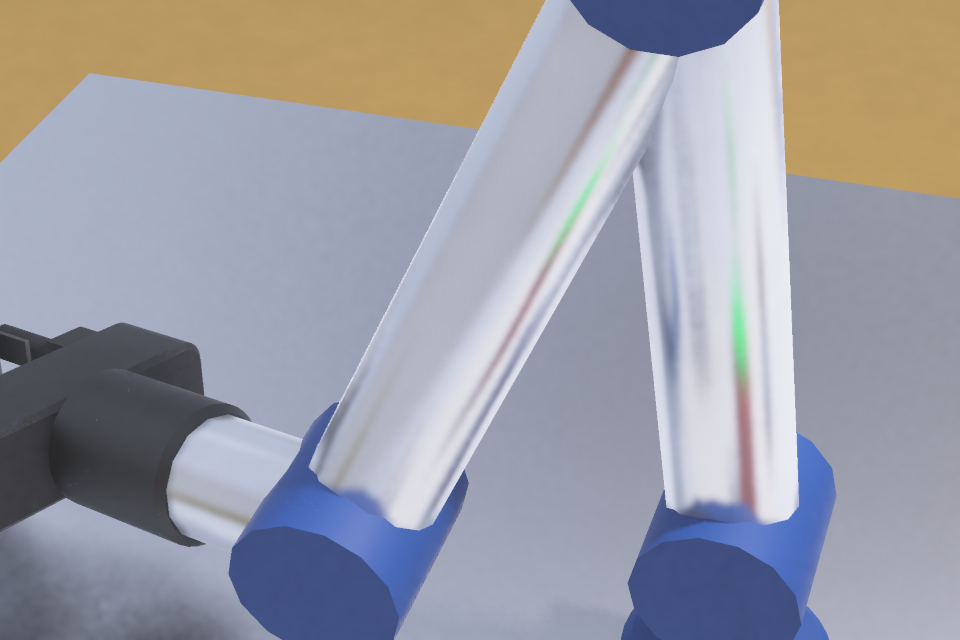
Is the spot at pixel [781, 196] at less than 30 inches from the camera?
yes

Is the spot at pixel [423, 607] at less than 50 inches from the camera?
yes

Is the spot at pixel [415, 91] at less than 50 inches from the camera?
no

